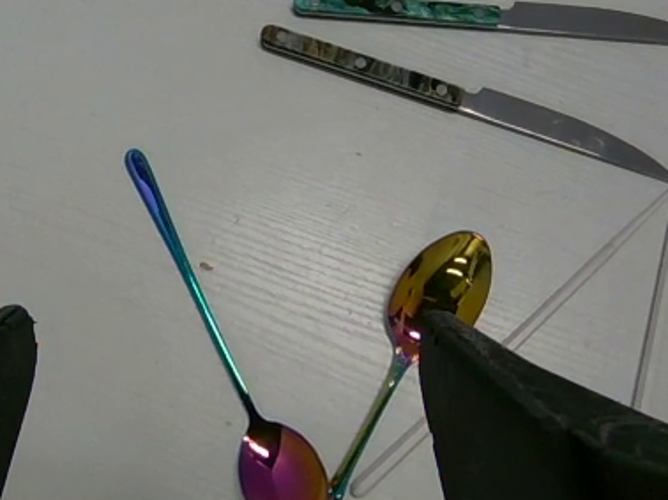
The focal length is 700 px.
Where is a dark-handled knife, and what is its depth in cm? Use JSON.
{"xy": [492, 106], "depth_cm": 37.7}
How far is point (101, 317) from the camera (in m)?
0.354
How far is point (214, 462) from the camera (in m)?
0.337
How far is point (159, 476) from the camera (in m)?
0.336
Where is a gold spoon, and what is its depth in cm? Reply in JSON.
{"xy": [447, 276], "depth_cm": 32.6}
